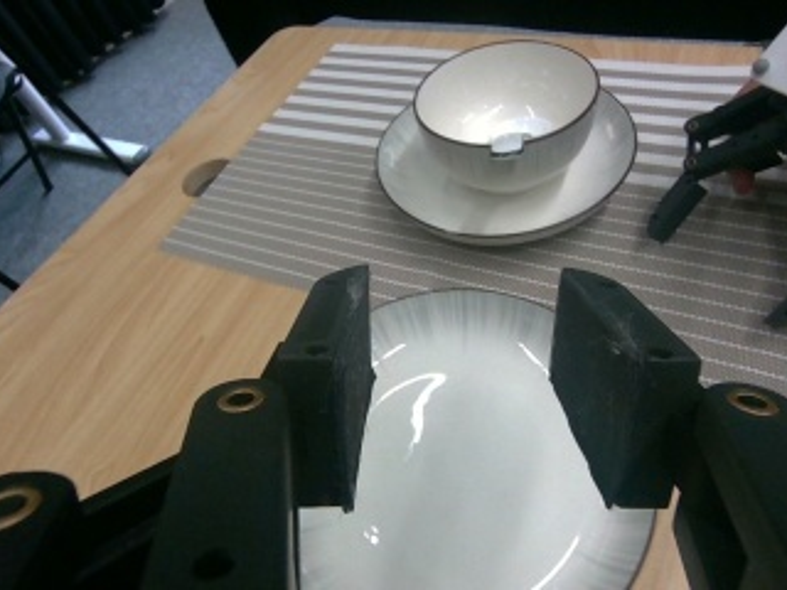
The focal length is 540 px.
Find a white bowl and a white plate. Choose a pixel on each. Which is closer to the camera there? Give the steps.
White bowl: at (507, 111), depth: about 38.0 cm
White plate: at (473, 453), depth: about 26.8 cm
Comparison: 26.8 < 38.0
Answer: white plate
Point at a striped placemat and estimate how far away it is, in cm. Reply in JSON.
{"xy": [301, 200], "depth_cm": 42.4}
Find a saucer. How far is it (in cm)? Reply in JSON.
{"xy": [584, 200], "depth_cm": 35.3}
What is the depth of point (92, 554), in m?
0.061
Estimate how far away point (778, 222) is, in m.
0.327
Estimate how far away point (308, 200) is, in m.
0.423
